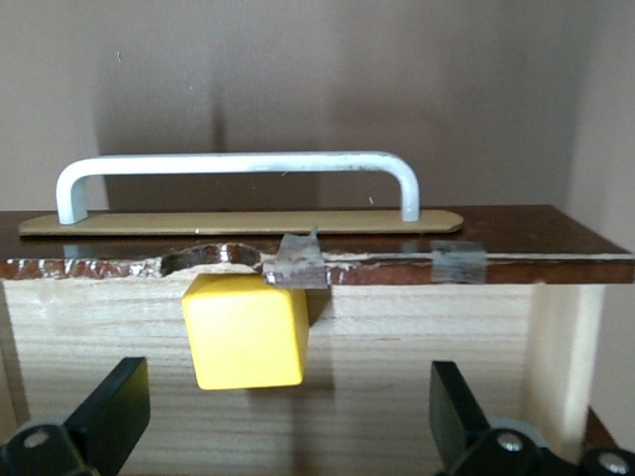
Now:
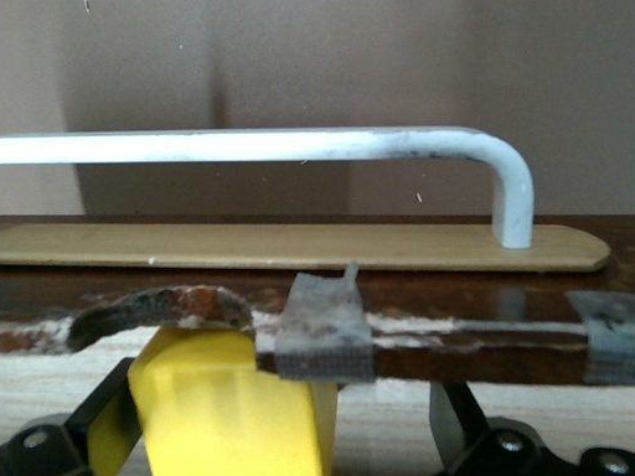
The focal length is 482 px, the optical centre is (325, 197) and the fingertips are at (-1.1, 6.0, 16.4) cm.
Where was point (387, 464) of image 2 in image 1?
[344, 379]
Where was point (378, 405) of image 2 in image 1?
[337, 336]
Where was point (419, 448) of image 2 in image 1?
[365, 366]
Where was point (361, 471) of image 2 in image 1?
[326, 385]
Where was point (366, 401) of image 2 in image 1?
[328, 333]
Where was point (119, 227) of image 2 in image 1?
[170, 214]
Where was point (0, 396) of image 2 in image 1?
[70, 339]
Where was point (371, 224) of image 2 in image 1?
[328, 211]
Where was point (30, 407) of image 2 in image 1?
[91, 347]
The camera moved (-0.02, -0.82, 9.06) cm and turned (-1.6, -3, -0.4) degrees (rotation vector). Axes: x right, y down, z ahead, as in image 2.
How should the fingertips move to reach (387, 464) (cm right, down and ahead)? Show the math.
Same point in image 1: (344, 379)
Lens distortion: small
Corrected for the turn = (344, 379) rotated by (1.6, 3, 0.4) degrees = (368, 365)
Disparity in y = 365 − 464 = -99 px
Pixels from centre = 365 − 197 = 168 px
Depth = (focal length × move down − pixels from centre × move ahead) ÷ disparity = (482 × (-0.82) − 168 × 9.06) ÷ (-99) = (-395.24 − 1522.08) ÷ (-99) = -1917.32 ÷ (-99) = 19.4 cm
Right of the camera ≈ 2.5 cm
Down from the camera ≈ 10.9 cm
From the fingertips = (right, down, depth) − fingertips = (2.5, 10.9, 19.4) − (-1.1, 6.0, 16.4) = (3.6, 4.9, 3.0) cm
Would closing now pinch that exact spot? no
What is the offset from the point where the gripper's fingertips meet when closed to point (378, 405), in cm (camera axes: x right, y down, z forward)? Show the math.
Same point in image 1: (337, 336)
Lens distortion: small
Corrected for the turn = (337, 336) rotated by (1.6, 3, 0.4) degrees = (361, 322)
Disparity in y = 322 − 405 = -83 px
Pixels from centre = 322 − 197 = 125 px
Depth = (focal length × move down − pixels from centre × move ahead) ÷ disparity = (482 × (-0.82) − 125 × 9.06) ÷ (-83) = (-395.24 − 1132.5) ÷ (-83) = -1527.74 ÷ (-83) = 18.4 cm
Right of the camera = (x − centre x) × depth ÷ focal length = (378 − 325) × 18.4 ÷ 482 = 2.0 cm
Down from the camera = (y − centre y) × depth ÷ focal length = (405 − 197) × 18.4 ÷ 482 = 7.9 cm
From the fingertips = (right, down, depth) − fingertips = (2.0, 7.9, 18.4) − (-1.1, 6.0, 16.4) = (3.1, 1.9, 2.0) cm
Would closing now pinch that exact spot? no
